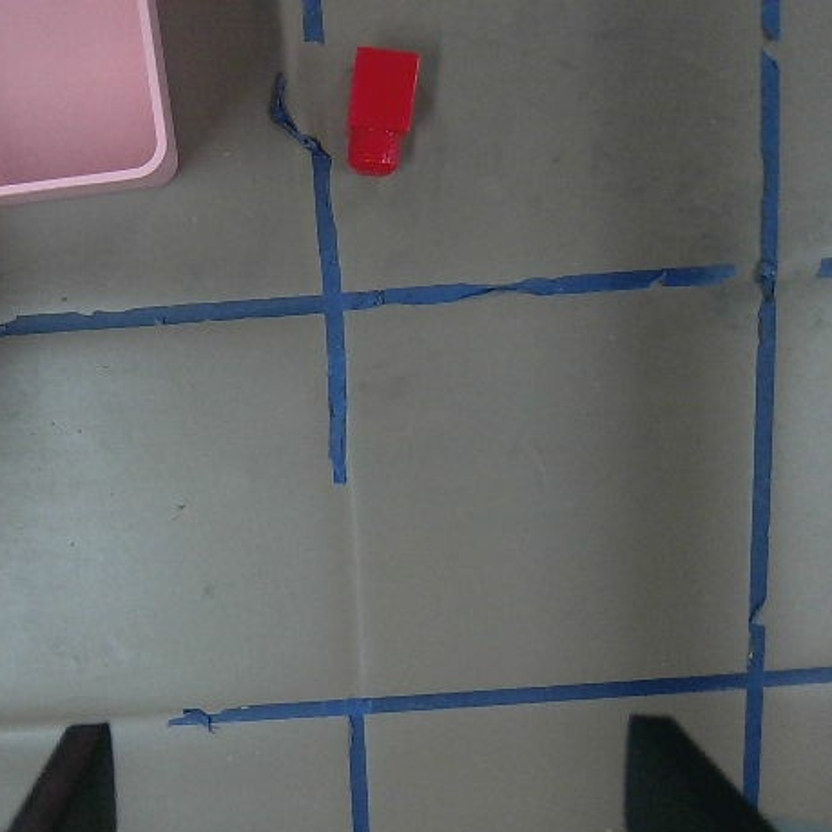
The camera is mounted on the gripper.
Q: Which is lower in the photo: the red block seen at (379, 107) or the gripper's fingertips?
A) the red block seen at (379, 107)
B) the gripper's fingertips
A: B
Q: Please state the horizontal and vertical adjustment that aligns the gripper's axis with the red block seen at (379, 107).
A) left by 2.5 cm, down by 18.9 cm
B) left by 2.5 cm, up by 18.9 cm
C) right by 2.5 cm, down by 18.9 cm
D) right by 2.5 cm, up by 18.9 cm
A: D
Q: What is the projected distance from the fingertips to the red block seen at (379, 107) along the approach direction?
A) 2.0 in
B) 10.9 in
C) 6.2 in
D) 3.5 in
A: B
